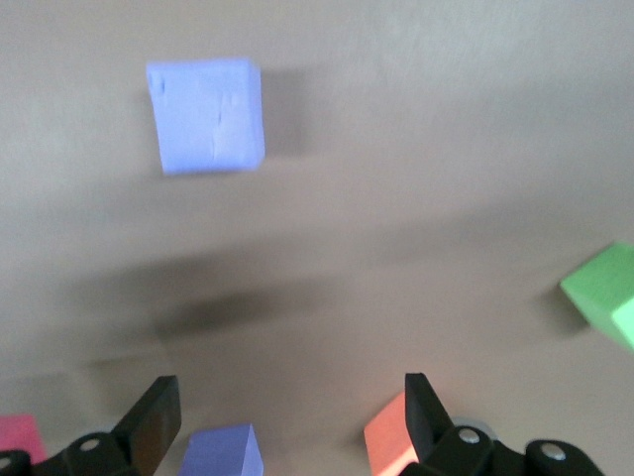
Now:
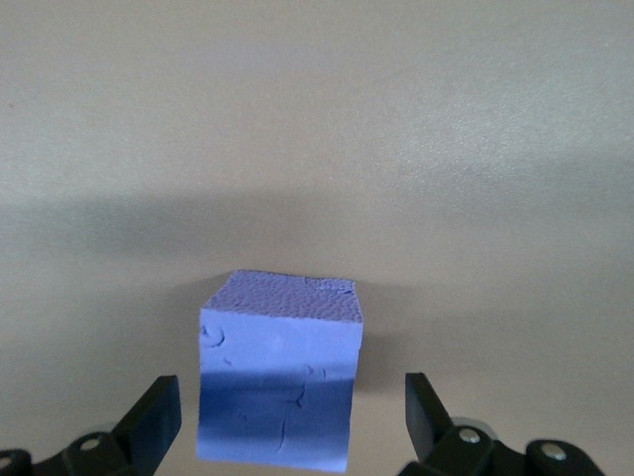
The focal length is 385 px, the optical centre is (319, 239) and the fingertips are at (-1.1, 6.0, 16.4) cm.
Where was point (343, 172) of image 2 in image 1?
out of view
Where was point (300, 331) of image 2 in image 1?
[210, 76]
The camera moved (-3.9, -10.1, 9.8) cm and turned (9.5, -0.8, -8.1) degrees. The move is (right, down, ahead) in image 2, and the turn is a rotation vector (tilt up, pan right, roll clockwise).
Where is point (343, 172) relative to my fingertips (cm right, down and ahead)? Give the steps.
Same point in image 1: out of view, so can't triangulate
Depth: about 18.5 cm
Right of the camera = (x - centre x) * depth / focal length = (343 - 319) * 18.5 / 385 = 1.2 cm
Down from the camera = (y - centre y) * depth / focal length = (172 - 239) * 18.5 / 385 = -3.2 cm
From the fingertips = (right, down, depth) - fingertips = (1.2, -3.2, 18.5) - (-1.1, 6.0, 16.4) = (2.3, -9.2, 2.1) cm
Is that point where the fingertips would close? no
